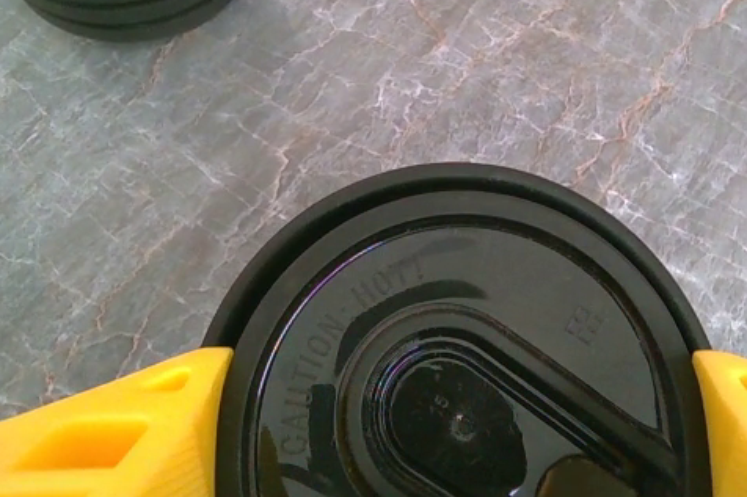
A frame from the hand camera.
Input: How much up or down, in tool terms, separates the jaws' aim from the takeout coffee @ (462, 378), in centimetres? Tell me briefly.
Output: Just 0.4 cm up.
